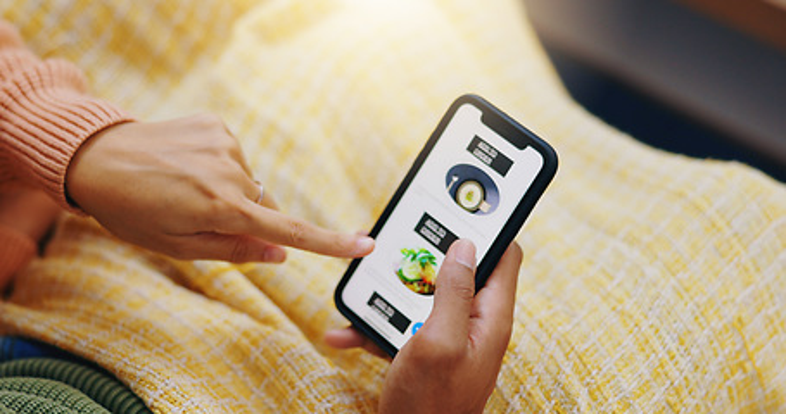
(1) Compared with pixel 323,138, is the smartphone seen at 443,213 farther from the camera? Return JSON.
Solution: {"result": false}
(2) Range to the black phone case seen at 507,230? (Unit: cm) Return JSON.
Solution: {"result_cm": 56.7}
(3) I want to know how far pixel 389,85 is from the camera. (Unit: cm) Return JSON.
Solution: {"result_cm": 68.5}
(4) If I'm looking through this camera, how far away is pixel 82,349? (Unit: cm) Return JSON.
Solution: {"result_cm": 59.8}
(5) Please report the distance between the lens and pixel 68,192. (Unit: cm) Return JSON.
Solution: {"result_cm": 58.1}
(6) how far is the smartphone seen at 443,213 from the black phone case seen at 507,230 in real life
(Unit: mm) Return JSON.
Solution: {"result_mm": 40}
